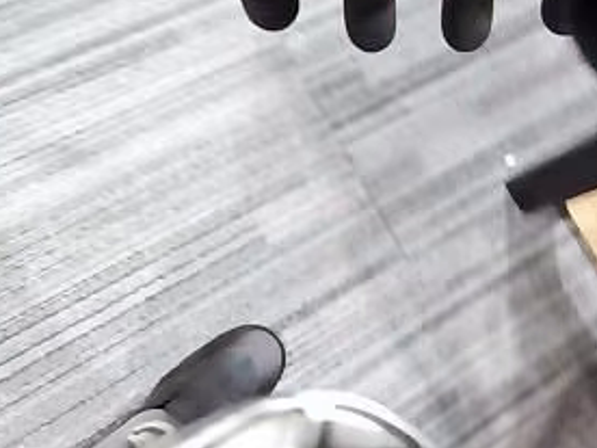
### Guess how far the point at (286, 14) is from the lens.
~19.3 cm

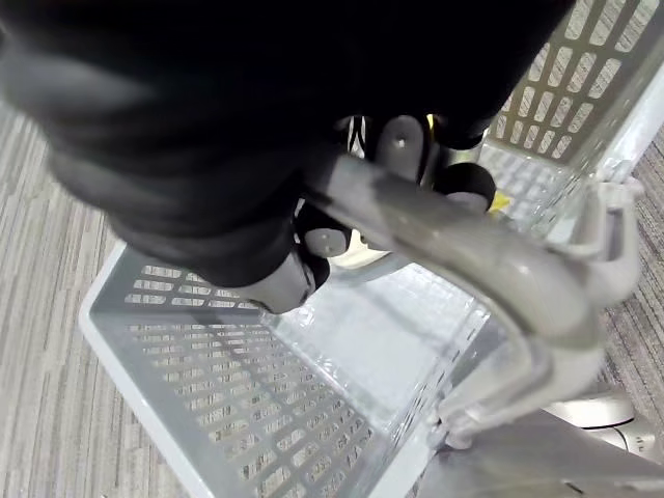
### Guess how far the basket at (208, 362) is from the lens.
~28.1 cm

